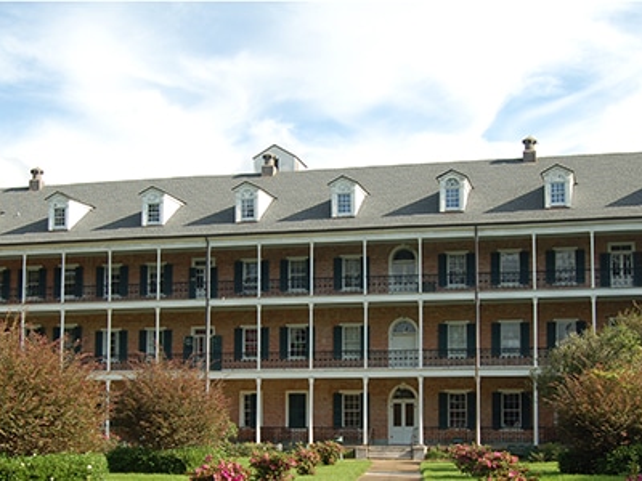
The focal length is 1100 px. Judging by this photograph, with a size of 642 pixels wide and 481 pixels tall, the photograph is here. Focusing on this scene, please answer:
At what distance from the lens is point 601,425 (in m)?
24.4

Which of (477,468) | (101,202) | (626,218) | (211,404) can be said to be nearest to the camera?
(477,468)

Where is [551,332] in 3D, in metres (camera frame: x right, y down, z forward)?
(8.19, 3.28, 39.12)

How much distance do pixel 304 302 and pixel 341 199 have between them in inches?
173

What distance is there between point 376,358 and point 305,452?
1337 centimetres

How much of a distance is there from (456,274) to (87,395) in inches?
788

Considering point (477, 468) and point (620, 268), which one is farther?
point (620, 268)

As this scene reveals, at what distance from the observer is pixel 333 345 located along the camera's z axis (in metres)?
40.9

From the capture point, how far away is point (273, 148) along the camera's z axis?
47846 mm

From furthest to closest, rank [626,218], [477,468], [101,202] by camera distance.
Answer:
1. [101,202]
2. [626,218]
3. [477,468]

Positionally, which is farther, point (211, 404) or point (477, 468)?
point (211, 404)

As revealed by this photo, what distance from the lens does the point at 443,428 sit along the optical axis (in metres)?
39.3

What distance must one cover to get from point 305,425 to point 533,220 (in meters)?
11.2

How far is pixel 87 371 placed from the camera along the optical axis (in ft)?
75.8

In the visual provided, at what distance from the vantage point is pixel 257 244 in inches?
1596

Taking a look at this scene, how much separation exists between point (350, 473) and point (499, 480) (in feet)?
31.8

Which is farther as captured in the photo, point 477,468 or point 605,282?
point 605,282

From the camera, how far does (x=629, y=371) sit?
84.7 ft

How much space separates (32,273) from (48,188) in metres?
6.29

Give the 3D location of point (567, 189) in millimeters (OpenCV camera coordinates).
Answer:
(8775, -1801, 39192)

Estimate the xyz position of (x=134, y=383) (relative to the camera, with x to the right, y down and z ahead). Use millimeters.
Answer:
(-4792, 3682, 27998)

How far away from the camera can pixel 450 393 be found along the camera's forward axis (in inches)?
1562

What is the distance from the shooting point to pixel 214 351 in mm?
41529
